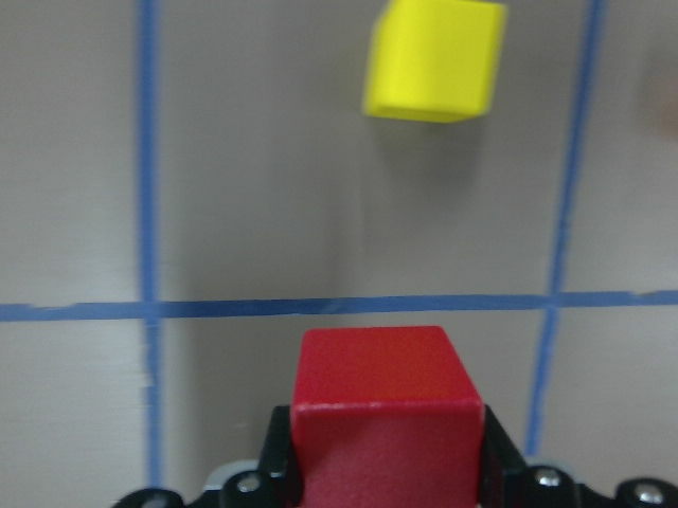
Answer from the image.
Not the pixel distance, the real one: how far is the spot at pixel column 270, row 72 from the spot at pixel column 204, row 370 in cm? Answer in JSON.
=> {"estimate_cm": 17.3}
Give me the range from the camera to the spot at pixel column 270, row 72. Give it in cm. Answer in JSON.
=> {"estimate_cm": 26.2}
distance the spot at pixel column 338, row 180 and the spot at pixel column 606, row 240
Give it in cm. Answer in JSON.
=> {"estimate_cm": 17.1}
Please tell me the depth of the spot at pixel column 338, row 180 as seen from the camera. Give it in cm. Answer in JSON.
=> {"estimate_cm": 27.7}
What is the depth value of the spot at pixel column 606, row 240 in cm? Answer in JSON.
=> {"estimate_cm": 30.4}
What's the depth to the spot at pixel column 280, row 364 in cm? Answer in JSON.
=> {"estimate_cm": 29.2}
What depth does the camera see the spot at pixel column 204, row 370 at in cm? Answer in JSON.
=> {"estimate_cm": 28.8}
